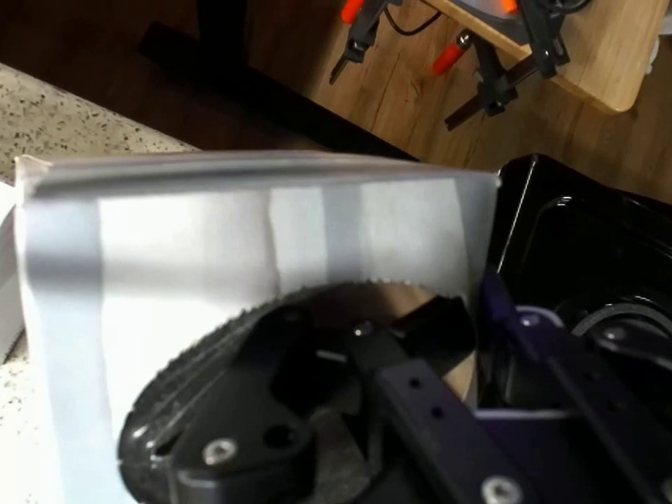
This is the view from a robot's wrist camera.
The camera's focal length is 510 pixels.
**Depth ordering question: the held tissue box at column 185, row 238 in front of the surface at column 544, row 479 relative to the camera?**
No

